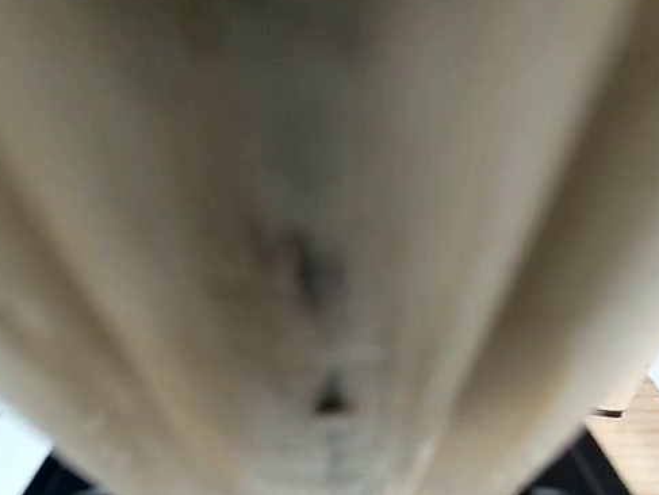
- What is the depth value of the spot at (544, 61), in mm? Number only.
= 54
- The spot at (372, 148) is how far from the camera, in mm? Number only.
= 54
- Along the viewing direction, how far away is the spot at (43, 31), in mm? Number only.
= 53
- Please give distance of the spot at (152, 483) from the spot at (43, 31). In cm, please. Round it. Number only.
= 6
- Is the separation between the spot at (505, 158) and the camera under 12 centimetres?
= yes
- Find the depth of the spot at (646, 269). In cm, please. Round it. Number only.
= 6
